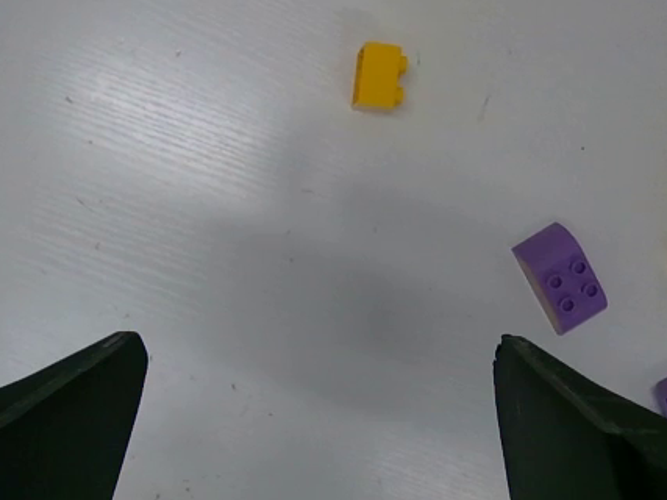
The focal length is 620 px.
Tell me if the spot at pixel (199,425) is nearer to the camera than 23cm. Yes or no?

No.

I'm wondering how far the spot at pixel (199,425) is from the spot at pixel (103,363).

Roughly 26cm.

Please report the distance between the lens and the spot at pixel (103,363).

Roughly 13cm.

I want to know how far the spot at pixel (152,100) is from the camera.

Roughly 34cm.

